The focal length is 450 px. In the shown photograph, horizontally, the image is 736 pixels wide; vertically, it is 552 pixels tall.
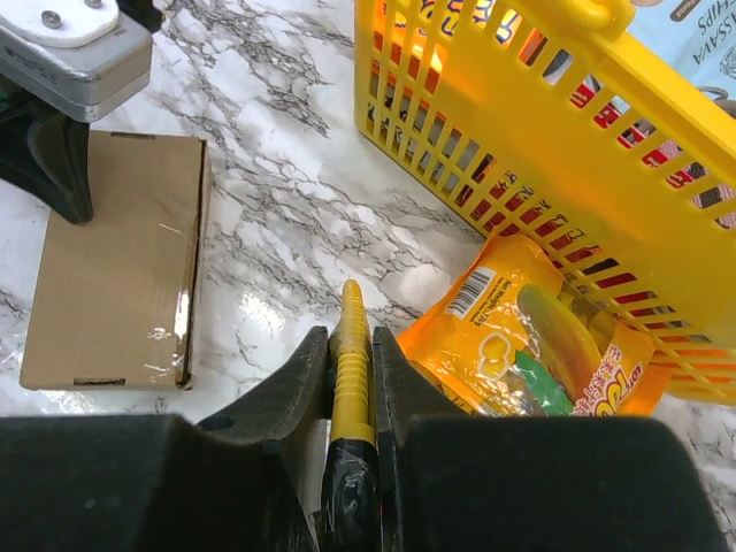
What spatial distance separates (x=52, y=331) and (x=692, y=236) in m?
0.378

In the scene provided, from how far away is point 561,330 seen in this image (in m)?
0.317

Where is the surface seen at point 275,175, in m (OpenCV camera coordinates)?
(-0.083, -0.089, 0.392)

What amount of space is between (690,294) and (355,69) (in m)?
0.273

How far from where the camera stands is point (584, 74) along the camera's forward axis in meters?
0.204

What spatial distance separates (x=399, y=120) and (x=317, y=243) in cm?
11.9

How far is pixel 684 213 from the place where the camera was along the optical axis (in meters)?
0.228

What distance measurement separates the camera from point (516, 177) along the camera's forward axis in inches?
11.88

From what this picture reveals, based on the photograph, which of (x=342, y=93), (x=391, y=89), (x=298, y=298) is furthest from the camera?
(x=342, y=93)

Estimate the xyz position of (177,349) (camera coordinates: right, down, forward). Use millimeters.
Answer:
(-126, 46, 292)

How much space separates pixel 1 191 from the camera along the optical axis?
0.349 meters

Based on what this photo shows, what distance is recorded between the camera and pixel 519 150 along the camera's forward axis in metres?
0.279

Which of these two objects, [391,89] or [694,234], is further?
[391,89]

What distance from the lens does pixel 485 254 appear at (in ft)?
1.156

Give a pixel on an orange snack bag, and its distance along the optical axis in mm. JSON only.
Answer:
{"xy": [518, 358], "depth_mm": 309}

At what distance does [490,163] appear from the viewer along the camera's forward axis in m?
0.320

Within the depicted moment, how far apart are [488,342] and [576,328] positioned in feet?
0.215

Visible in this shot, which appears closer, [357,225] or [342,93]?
[357,225]
